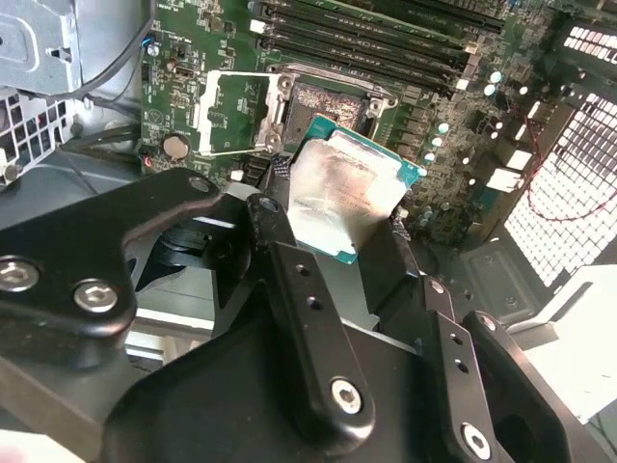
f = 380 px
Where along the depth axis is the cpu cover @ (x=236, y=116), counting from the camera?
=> 30.5 cm or so.
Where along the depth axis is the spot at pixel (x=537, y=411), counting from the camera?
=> 8.8 cm or so.
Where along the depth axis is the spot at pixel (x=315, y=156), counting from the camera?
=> 13.6 cm or so.
